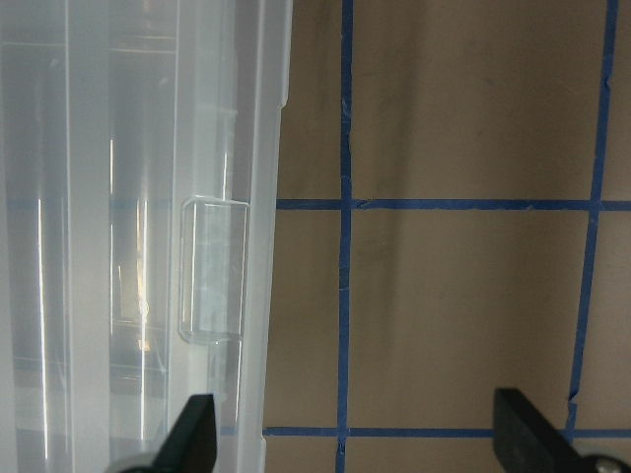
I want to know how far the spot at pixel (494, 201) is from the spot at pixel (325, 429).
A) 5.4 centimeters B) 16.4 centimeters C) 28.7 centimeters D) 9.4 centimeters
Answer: C
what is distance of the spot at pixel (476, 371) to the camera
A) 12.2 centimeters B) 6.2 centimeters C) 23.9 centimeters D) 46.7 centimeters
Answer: D
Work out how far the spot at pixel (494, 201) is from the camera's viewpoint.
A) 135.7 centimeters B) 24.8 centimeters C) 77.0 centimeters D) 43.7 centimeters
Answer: D
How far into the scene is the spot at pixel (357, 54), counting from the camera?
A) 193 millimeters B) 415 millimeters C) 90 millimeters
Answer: B
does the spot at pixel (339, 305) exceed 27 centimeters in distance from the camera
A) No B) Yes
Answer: B
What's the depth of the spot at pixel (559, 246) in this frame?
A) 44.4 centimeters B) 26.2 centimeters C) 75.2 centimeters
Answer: A
